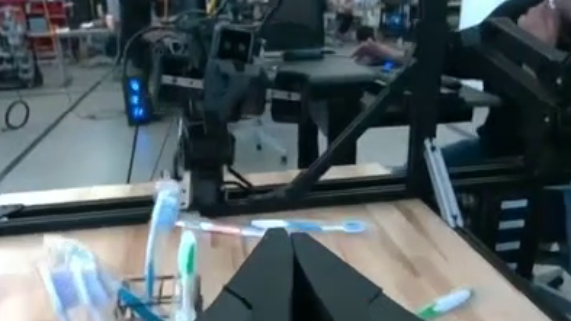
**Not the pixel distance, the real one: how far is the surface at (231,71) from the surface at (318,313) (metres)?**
0.525 m.

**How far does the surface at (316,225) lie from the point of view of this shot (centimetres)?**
73.7 cm.

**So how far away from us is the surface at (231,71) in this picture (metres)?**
0.579 m.

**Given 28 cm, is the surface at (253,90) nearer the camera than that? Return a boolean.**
False

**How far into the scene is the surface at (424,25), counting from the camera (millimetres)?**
723 mm.

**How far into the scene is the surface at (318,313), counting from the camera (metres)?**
0.076 m.

